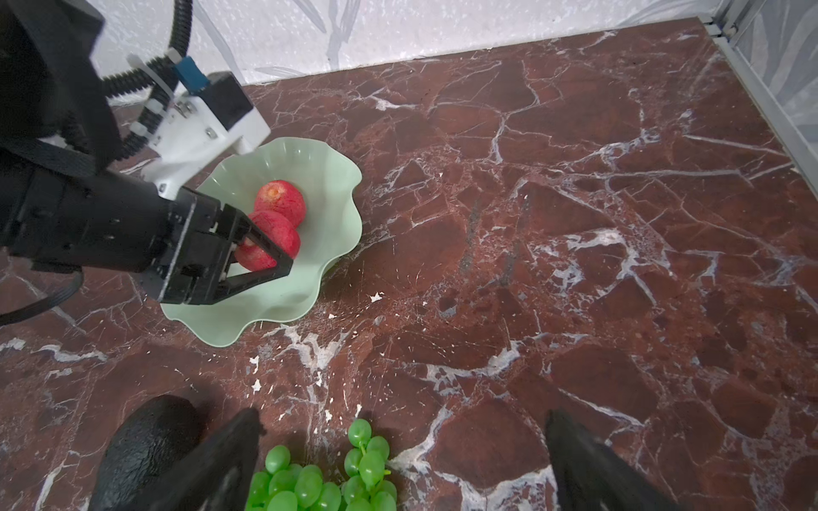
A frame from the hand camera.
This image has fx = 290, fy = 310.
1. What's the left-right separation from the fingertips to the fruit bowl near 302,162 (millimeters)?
left 113 mm
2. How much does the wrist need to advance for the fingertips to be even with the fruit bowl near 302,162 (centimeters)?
about 29.8 cm
